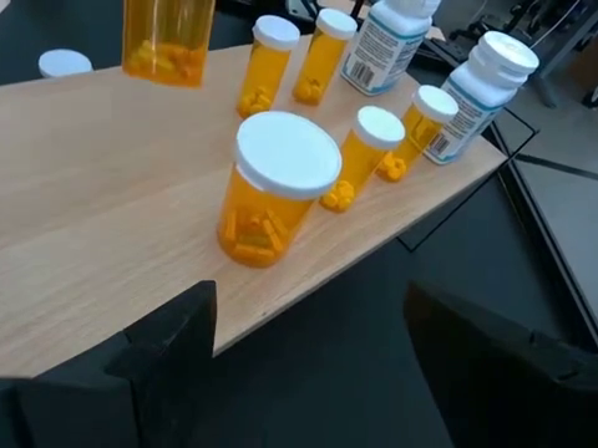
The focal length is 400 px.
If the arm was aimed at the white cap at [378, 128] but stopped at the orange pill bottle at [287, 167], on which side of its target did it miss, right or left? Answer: left
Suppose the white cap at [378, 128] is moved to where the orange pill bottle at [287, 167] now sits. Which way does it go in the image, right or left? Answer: left
